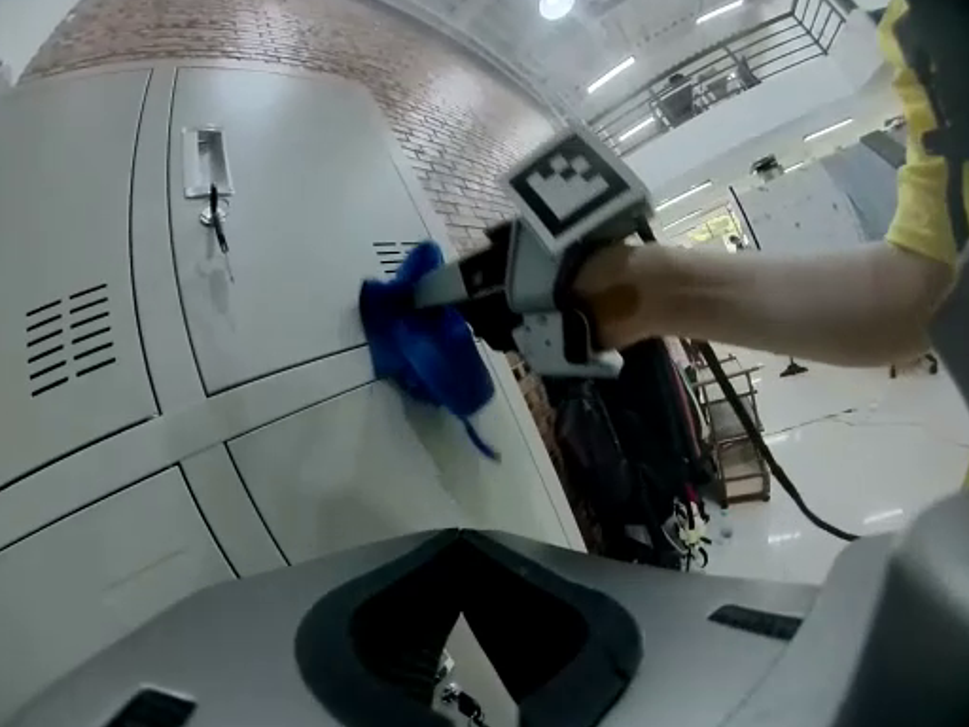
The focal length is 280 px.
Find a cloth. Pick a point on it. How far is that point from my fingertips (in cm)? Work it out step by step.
Where the fingertips would meet: at (486, 515), depth ≈ 11.0 cm
Cloth: at (422, 345), depth ≈ 23.2 cm
Ahead = object depth - fingertip depth = 23.2 - 11.0 = 12.2 cm
Right of the fingertips ≈ -4.4 cm
Down from the fingertips ≈ -8.5 cm
Distance = sqrt(ahead^2 + right^2 + down^2) = sqrt(12.2^2 + (-4.4)^2 + (-8.5)^2) = 15.5 cm
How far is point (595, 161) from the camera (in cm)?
12.8
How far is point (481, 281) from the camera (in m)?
0.19
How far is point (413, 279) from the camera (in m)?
0.23
